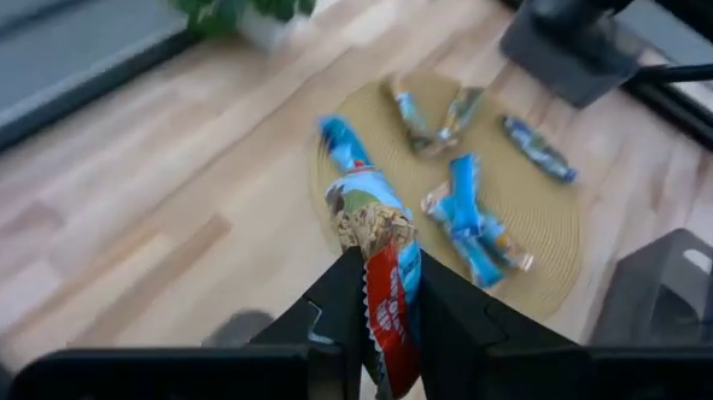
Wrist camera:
Between pixel column 384, row 310 and pixel column 325, row 216, the lens is nearest to pixel column 384, row 310.
The range from the camera to pixel column 343, row 118 is 473mm.
Measured from the camera, pixel column 139, row 198 is 383mm away.
Of the two, pixel column 282, row 99 and pixel column 674, row 37, the farther is pixel column 674, row 37.
A straight line from pixel column 52, row 193 to pixel column 282, row 99 would be 256mm long.
